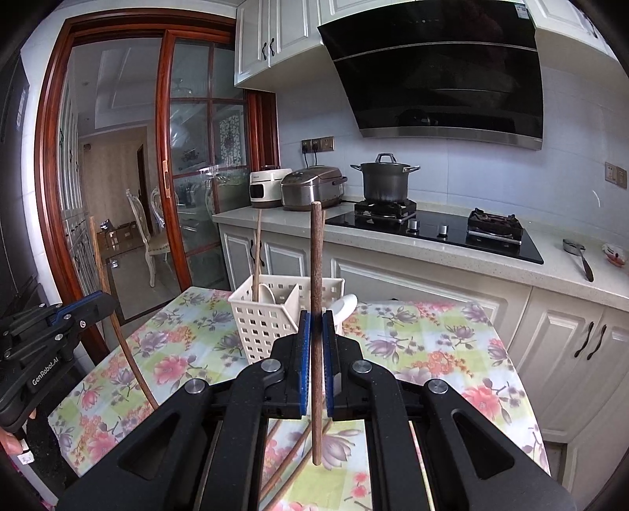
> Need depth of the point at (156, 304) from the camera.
194.7 centimetres.
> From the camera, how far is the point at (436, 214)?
98.6 centimetres.
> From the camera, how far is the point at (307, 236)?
89.5 centimetres.
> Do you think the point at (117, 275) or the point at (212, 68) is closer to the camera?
The point at (212, 68).
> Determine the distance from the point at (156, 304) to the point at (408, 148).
240.9 centimetres.
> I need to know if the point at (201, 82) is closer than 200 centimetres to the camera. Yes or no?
Yes.
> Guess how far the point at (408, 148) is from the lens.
108.3 centimetres.
